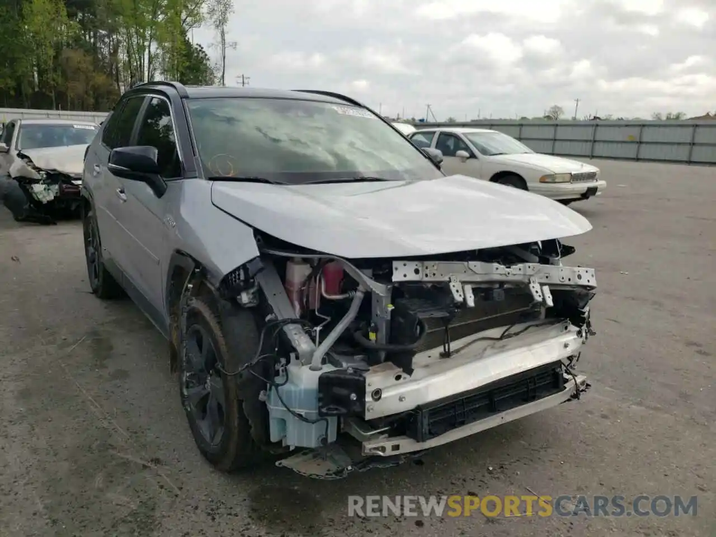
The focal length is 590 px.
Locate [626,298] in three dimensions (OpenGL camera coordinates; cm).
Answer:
(276, -31, -606)

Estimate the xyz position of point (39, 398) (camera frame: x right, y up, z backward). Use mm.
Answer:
(-2013, -823, -3744)

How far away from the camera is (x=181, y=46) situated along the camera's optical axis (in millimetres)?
36500

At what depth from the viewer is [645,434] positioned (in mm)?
3463

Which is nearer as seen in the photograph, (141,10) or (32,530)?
(32,530)

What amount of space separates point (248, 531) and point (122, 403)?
1.54 m

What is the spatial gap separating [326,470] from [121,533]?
93 cm

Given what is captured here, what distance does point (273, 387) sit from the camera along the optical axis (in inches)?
98.2

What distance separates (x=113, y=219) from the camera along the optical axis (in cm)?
459

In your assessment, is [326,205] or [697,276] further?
[697,276]

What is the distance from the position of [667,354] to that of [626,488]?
205cm

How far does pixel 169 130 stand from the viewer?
12.4 feet

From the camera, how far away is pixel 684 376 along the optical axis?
425 centimetres

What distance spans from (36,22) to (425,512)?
4034 cm

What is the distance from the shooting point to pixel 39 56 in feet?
120

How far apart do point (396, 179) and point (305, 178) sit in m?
0.66

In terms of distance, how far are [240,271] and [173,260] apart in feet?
2.52

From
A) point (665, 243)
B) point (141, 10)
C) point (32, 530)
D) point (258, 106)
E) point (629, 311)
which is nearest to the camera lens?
point (32, 530)

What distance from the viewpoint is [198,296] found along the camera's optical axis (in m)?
3.03

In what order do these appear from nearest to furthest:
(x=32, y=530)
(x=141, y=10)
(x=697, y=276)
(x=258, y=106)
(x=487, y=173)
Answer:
1. (x=32, y=530)
2. (x=258, y=106)
3. (x=697, y=276)
4. (x=487, y=173)
5. (x=141, y=10)

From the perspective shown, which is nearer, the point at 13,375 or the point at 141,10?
the point at 13,375

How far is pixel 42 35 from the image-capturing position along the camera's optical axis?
3547 centimetres

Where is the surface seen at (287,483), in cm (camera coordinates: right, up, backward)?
(-35, -106, -292)
